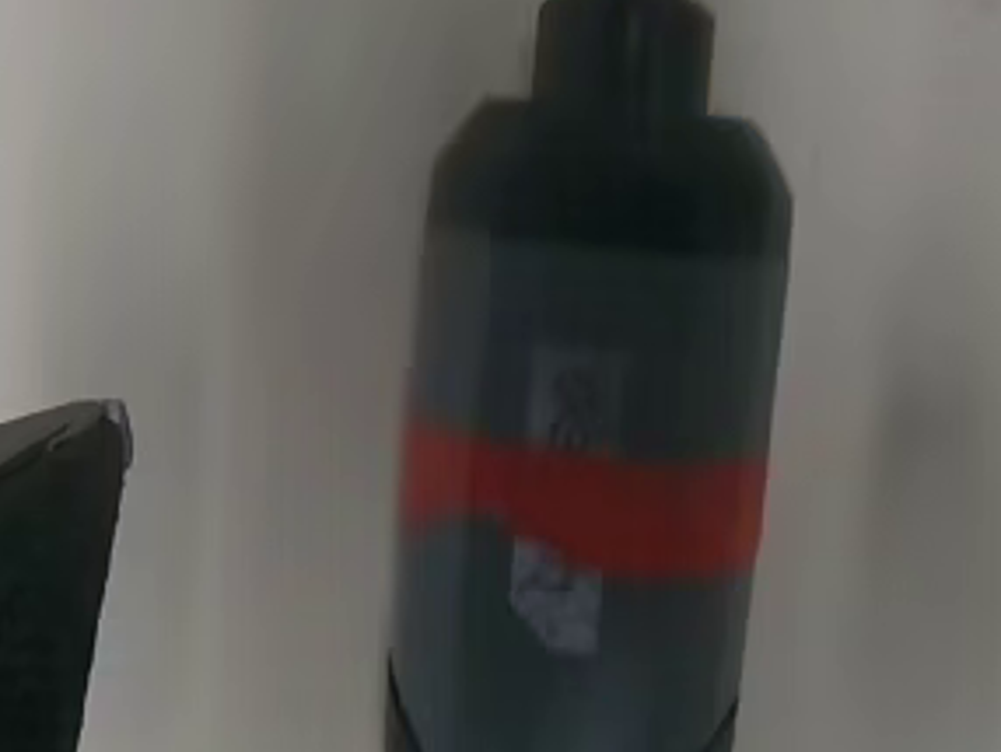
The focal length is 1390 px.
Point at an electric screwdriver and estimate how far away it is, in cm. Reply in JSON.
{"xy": [610, 222], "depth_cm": 10.8}
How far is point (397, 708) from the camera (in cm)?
12.2
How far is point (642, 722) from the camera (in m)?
0.11
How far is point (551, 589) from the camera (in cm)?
11.0
